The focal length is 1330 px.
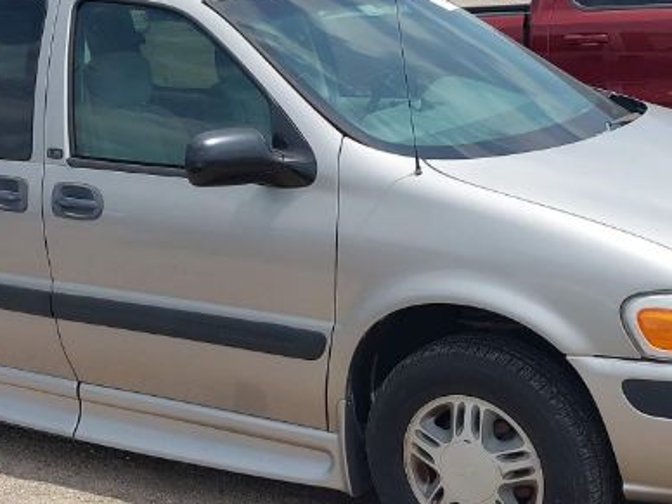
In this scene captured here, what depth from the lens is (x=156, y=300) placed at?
4.43 meters

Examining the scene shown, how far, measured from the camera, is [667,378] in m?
3.52

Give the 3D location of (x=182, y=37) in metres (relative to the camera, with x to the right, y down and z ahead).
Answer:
(-0.52, -0.72, 4.44)

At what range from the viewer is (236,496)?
4690 mm

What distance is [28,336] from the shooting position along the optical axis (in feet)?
15.9

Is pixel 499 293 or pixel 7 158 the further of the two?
pixel 7 158

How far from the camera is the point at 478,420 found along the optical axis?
3.84 metres

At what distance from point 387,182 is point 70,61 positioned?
1.40m

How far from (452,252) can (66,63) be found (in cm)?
170

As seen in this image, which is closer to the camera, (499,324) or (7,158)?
(499,324)

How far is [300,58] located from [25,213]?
1.16 meters

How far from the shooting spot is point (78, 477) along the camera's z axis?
196 inches

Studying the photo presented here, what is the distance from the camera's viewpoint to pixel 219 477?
16.0 ft

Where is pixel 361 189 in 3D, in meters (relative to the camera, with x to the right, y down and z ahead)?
(0.07, -0.19, 3.98)

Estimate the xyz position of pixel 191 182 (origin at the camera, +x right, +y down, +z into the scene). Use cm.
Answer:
(-46, -22, 418)

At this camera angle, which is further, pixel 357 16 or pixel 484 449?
pixel 357 16

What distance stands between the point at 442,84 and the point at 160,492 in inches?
69.4

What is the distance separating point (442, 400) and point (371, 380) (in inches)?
15.2

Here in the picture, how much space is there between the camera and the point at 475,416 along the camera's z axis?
3843mm

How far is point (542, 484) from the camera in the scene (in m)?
3.74

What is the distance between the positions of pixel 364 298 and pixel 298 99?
676mm
